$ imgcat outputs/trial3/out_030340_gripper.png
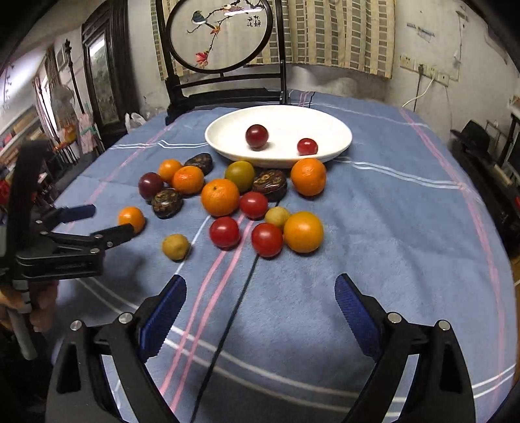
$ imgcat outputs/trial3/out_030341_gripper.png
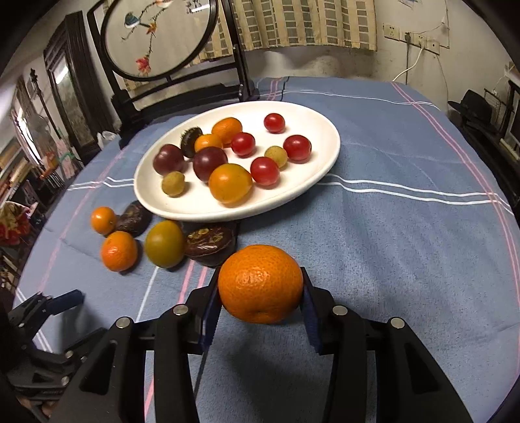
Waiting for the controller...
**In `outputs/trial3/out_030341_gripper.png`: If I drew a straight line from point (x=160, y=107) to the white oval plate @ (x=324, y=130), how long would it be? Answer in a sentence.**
Point (x=160, y=107) and the white oval plate @ (x=324, y=130) are 405 millimetres apart.

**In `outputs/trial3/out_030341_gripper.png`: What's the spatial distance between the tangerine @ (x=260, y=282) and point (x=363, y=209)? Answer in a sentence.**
Point (x=363, y=209) lies at a distance from the tangerine @ (x=260, y=282) of about 127 millimetres.

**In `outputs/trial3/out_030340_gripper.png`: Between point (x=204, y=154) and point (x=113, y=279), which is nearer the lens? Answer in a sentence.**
For point (x=113, y=279) versus point (x=204, y=154), closer to the camera is point (x=113, y=279).

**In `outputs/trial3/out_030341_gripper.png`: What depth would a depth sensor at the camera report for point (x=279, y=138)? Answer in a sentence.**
In camera coordinates, point (x=279, y=138) has a depth of 257 millimetres.

